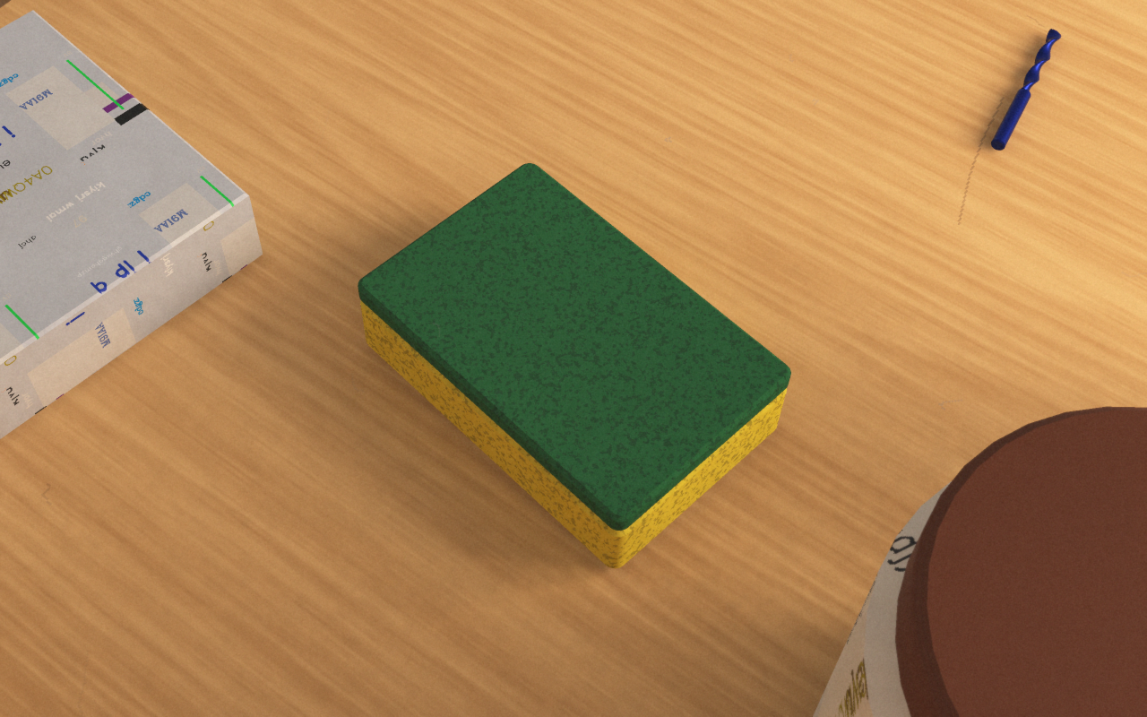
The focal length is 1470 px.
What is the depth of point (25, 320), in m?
0.342
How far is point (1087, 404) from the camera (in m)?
0.367
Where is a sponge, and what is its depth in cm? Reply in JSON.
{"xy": [573, 360], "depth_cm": 33.9}
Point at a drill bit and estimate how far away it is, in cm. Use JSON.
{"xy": [1023, 94], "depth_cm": 42.2}
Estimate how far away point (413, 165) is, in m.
0.405
